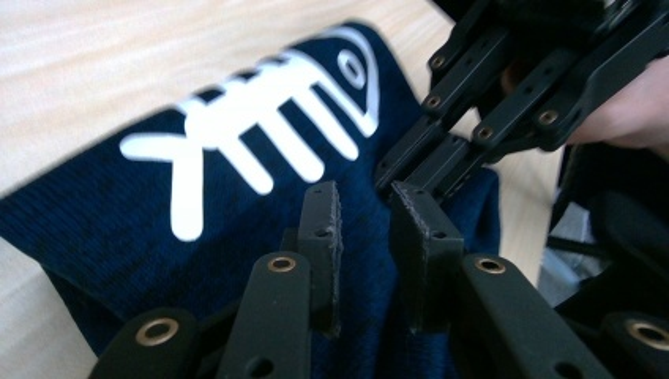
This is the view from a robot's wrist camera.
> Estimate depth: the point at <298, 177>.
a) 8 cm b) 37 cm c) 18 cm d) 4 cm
c
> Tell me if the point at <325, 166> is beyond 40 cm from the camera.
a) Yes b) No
b
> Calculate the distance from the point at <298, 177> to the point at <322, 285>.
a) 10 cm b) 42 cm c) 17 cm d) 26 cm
a
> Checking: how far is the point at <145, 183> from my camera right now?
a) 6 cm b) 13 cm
b
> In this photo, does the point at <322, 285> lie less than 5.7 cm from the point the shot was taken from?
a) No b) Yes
a
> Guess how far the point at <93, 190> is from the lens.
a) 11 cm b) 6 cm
a
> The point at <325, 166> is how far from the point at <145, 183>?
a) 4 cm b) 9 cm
b
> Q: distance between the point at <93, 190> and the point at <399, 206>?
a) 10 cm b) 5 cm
a
